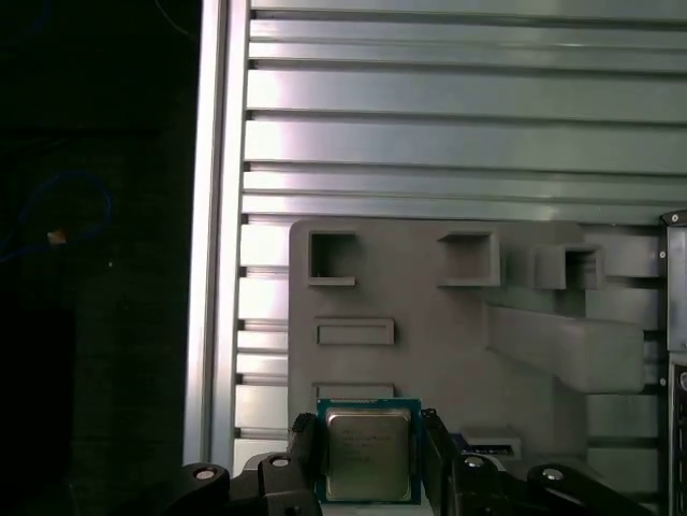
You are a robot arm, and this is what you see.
**Report the depth value at the cpu located at (367, 457). Don't use digits.**
six inches

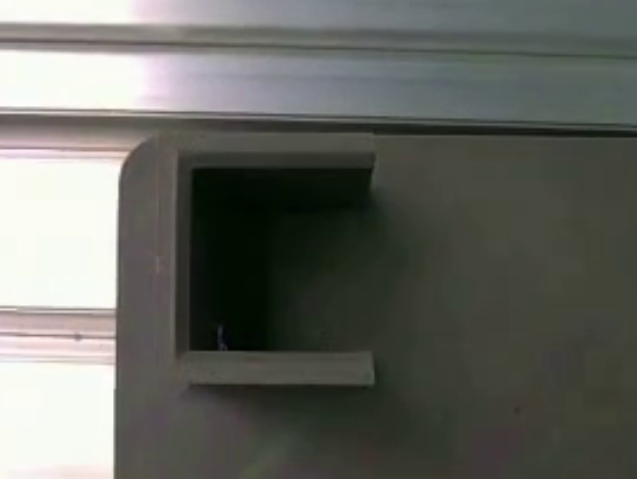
**Report the depth value at pixel (188, 174). Don't use digits.**
six inches

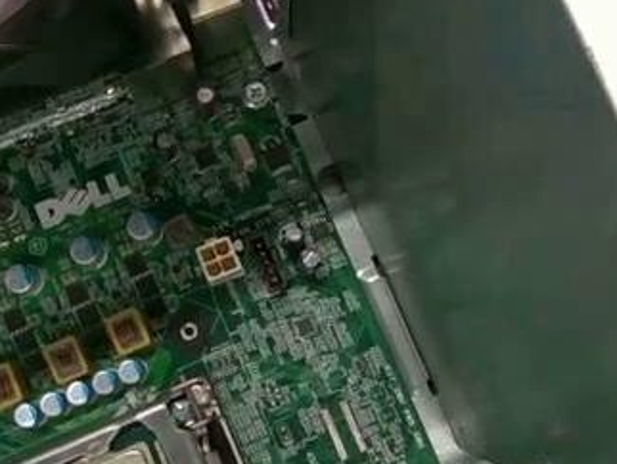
**Report the depth value at pixel (416, 66). Don't use digits.**
five inches

